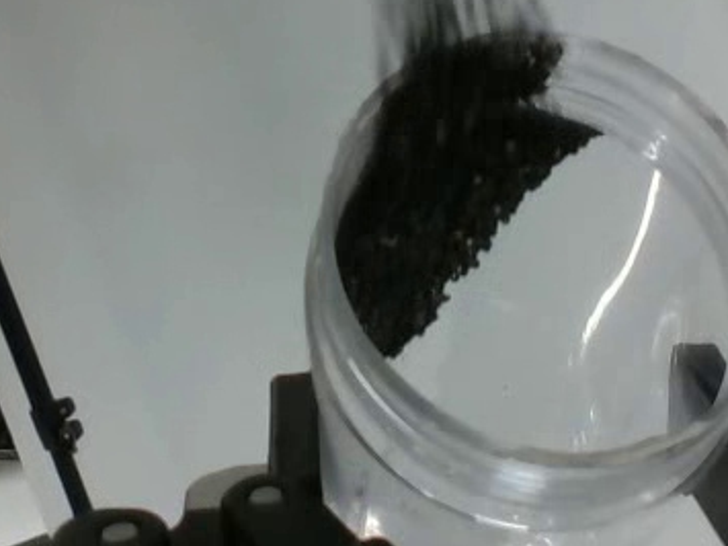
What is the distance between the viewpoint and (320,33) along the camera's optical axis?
1073 mm

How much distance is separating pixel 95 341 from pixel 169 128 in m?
0.208

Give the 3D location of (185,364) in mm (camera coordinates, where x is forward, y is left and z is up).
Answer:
(1126, 163, -84)

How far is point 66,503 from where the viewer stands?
103.2cm

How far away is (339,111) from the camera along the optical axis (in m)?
1.085

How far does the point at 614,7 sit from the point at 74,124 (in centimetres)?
47.5

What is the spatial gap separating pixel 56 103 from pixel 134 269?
0.535 ft

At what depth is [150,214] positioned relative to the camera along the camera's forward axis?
43.53 inches

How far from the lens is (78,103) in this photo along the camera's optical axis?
42.98 inches

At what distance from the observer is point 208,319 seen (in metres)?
1.119

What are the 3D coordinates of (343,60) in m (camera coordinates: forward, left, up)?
(1.076, 0.018, 0.185)

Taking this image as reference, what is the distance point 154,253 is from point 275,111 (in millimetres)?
169

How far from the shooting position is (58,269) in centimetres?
111.8

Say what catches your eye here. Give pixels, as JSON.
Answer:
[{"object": "clear jar", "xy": [546, 290]}]

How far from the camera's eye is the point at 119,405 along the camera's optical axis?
113.5 centimetres
